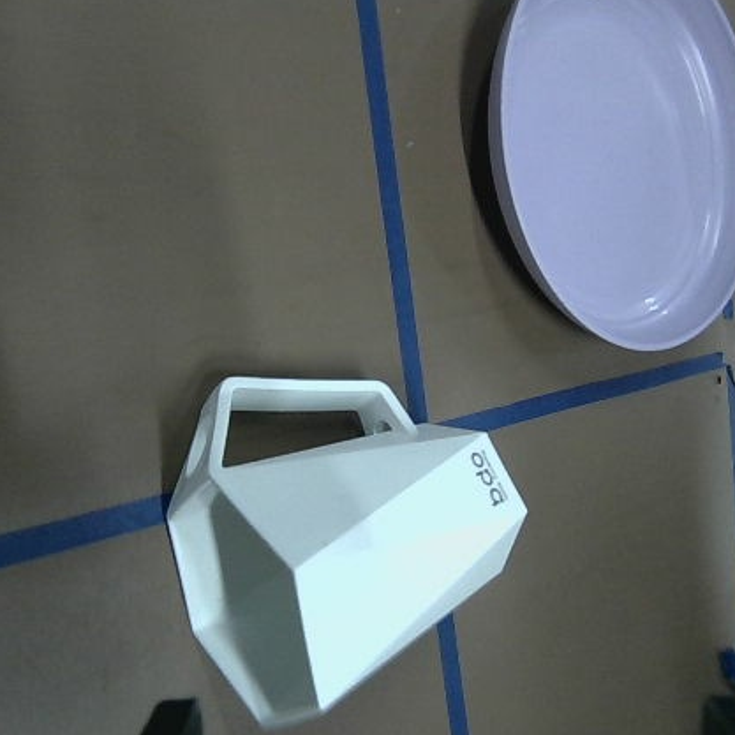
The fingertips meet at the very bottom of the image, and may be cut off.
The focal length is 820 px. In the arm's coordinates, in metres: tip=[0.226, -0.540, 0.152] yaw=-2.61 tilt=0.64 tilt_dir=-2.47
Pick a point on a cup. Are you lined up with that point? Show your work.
Cup: pixel (351, 563)
Going straight down, the gripper lands at: (195, 587)
Error right in the image ≈ 0.027 m
Error up in the image ≈ 0.012 m
Image right, in the arm's axes = (cos(yaw), sin(yaw)) = (cos(-2.61), sin(-2.61)) = (-0.862, -0.507)
Image up, in the arm's axes = (-sin(yaw), cos(yaw)) = (0.507, -0.862)
Move = error right × image right + error up × image up = 0.027 × (-0.862, -0.507) + 0.012 × (0.507, -0.862) = (-0.017, -0.024) m
New position = tip + move = (0.226, -0.540) + (-0.017, -0.024) = (0.209, -0.564) m
Length of the move = √((-0.017)² + (-0.024)²) = 0.029 m
Lined up (within 0.02 m)? 0.029 ≥ 0.02, so no
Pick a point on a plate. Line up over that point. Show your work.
Plate: pixel (637, 155)
Going straight down, the gripper lands at: (195, 587)
Error right in the image ≈ 0.247 m
Error up in the image ≈ 0.181 m
Image right, in the arm's axes = (cos(yaw), sin(yaw)) = (cos(-2.61), sin(-2.61)) = (-0.862, -0.507)
Image up, in the arm's axes = (-sin(yaw), cos(yaw)) = (0.507, -0.862)
Move = error right × image right + error up × image up = 0.247 × (-0.862, -0.507) + 0.181 × (0.507, -0.862) = (-0.121, -0.281) m
New position = tip + move = (0.226, -0.540) + (-0.121, -0.281) = (0.105, -0.821) m
Length of the move = √((-0.121)² + (-0.281)²) = 0.306 m
Lined up before moving (within 0.02 m)? 0.306 ≥ 0.02, so no
